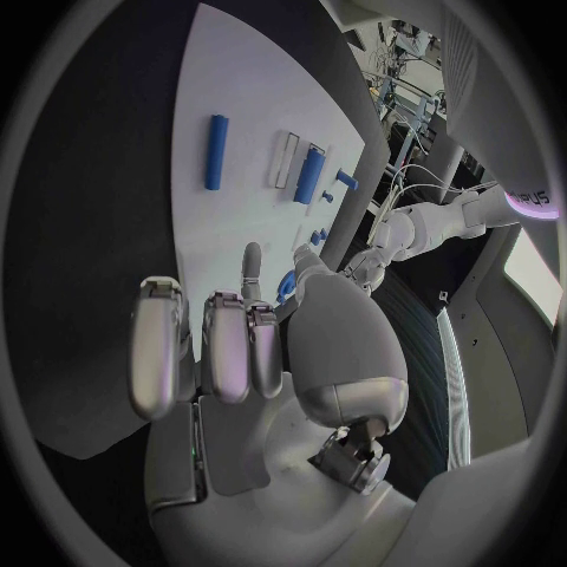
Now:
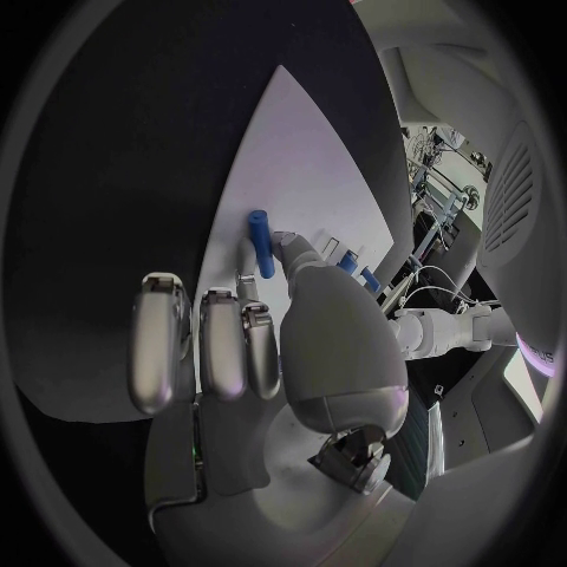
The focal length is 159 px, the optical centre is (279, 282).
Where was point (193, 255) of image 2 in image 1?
[162, 184]
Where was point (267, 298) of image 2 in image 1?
[245, 213]
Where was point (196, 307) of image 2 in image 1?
[177, 238]
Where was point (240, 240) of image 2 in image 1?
[202, 153]
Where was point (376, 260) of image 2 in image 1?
[349, 163]
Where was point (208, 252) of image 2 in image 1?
[175, 173]
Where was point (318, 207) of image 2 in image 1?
[270, 108]
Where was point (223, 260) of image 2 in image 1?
[191, 178]
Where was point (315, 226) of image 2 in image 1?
[272, 126]
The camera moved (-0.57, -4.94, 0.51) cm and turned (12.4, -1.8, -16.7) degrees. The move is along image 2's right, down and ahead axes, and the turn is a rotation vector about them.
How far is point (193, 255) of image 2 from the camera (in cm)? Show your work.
Same point in image 1: (162, 184)
Lens distortion: too large to triangulate
Depth: about 11.2 cm
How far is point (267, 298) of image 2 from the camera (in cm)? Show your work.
Same point in image 1: (245, 213)
Lens distortion: too large to triangulate
Depth: about 18.9 cm
